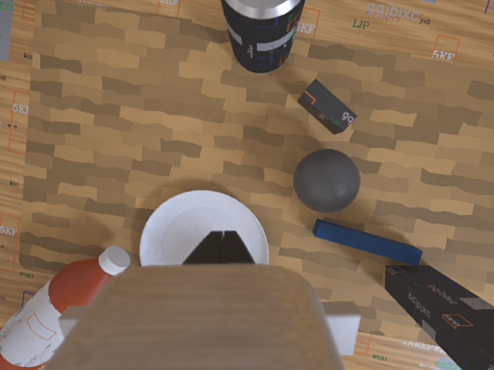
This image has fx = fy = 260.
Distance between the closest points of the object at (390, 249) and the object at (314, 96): 4 inches
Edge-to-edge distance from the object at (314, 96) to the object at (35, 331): 10 inches
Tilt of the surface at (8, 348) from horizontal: 10 degrees
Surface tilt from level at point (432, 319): 90 degrees
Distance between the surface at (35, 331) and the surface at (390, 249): 15 inches
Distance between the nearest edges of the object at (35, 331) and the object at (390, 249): 8 inches
